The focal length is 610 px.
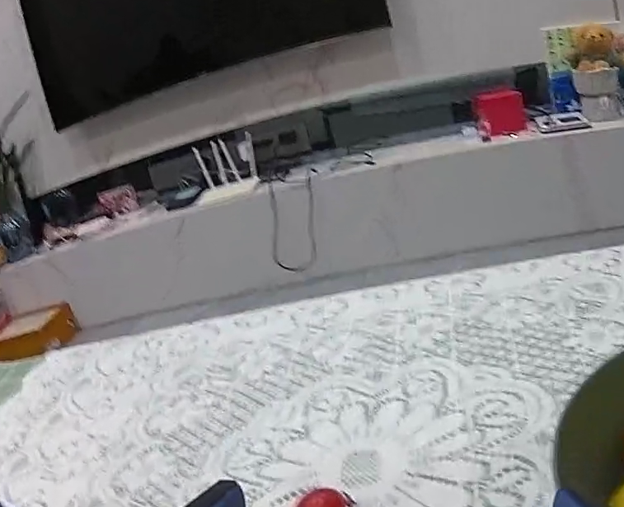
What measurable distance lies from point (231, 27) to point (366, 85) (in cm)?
46.5

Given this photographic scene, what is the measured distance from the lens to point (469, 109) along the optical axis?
1.90 m

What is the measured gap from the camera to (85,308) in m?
2.09

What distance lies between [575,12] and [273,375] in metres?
1.68

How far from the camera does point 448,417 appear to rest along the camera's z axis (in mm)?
393

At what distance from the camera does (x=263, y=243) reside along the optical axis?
1874mm

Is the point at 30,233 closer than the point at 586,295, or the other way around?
the point at 586,295

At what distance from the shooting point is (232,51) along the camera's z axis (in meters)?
1.87

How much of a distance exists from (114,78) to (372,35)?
0.85 meters

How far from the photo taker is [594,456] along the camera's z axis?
243 mm

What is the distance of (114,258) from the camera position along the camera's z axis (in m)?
2.00

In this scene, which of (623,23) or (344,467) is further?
(623,23)

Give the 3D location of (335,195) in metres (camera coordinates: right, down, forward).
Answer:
(0.067, -0.167, 1.786)

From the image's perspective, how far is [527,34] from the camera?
1.76 m

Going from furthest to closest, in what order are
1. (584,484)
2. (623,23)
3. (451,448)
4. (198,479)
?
(623,23)
(198,479)
(451,448)
(584,484)

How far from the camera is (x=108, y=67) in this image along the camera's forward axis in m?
1.95

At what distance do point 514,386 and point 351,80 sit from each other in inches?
64.43

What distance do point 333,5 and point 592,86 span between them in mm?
799

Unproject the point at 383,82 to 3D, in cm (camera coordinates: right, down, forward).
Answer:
(21.3, -54.2, 189.9)

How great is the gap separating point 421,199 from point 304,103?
52.4cm

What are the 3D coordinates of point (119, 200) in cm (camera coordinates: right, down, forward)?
(-70.3, -20.5, 218.8)

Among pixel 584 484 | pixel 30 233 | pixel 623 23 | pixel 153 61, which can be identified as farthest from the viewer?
pixel 30 233

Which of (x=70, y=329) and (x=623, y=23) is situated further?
(x=70, y=329)
